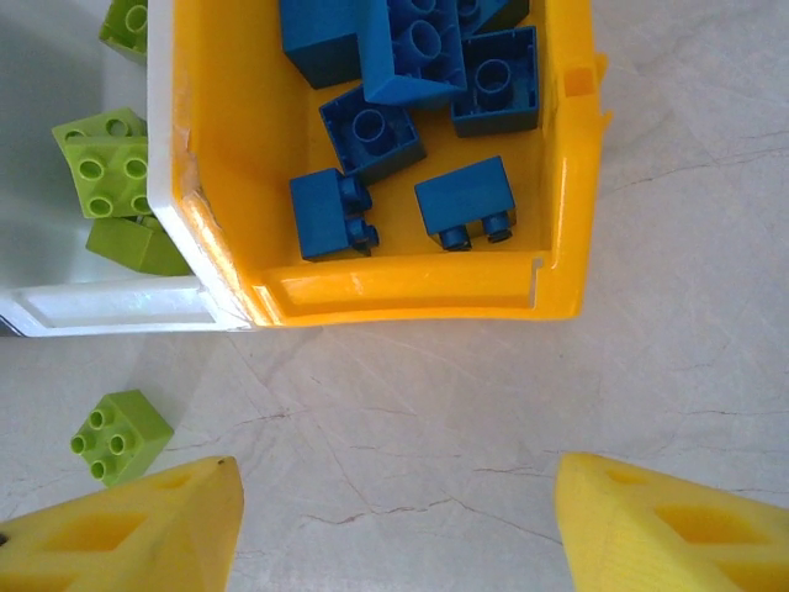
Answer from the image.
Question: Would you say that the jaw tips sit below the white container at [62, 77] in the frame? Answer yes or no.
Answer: yes

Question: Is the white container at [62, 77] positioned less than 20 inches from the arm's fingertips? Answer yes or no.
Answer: yes

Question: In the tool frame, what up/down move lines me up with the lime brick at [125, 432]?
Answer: down 7.8 centimeters

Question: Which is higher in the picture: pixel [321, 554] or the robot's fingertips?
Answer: the robot's fingertips

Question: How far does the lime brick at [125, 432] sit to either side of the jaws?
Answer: left 12.1 centimeters

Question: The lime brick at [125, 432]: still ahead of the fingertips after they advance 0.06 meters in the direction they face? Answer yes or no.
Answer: yes

